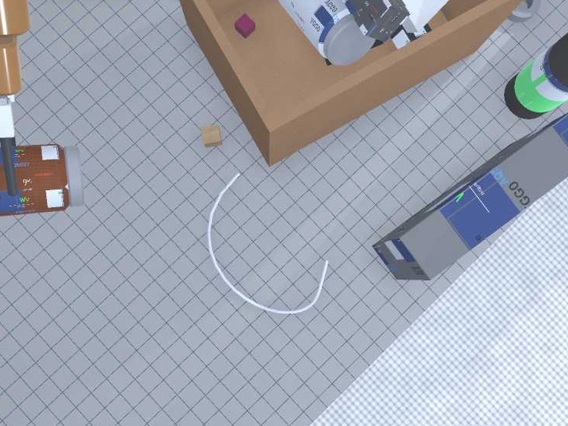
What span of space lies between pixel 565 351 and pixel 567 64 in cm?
105.8

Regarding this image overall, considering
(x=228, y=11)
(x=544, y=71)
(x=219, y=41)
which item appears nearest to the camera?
(x=219, y=41)

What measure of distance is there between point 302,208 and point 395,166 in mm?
160

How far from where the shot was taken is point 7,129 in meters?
0.532

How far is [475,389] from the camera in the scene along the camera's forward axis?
154.0 cm

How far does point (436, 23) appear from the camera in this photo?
940mm

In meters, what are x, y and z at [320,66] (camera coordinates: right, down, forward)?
(0.058, -0.231, 0.927)

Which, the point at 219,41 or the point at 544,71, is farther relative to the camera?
the point at 544,71

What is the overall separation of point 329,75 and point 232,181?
0.743 feet

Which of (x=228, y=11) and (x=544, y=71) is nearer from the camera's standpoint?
(x=544, y=71)

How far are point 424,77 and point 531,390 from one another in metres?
1.027

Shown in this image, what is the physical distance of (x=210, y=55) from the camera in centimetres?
84.2

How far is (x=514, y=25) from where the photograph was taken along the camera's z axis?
0.947m

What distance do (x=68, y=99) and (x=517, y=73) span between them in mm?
699

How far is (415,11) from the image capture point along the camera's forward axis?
2.483 feet

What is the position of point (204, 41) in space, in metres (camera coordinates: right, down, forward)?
(-0.111, -0.240, 0.827)

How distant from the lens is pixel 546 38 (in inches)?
37.23

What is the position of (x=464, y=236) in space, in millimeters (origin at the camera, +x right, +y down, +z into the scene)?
(219, 28, 715)

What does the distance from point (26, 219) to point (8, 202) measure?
12.71 inches

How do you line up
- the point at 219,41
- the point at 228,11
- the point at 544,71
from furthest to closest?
the point at 228,11
the point at 544,71
the point at 219,41

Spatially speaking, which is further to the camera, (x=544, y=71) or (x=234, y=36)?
(x=234, y=36)

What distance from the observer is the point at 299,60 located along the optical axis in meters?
0.927

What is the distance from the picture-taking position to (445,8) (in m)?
0.927
